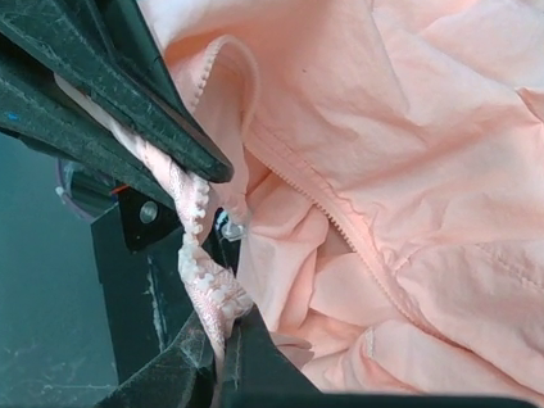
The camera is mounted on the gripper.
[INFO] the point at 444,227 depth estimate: 300 mm.
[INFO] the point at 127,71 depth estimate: 135 mm.
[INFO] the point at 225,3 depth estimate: 190 mm.
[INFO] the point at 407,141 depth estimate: 293 mm.
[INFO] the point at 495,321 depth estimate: 264 mm.
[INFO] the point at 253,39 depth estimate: 216 mm.
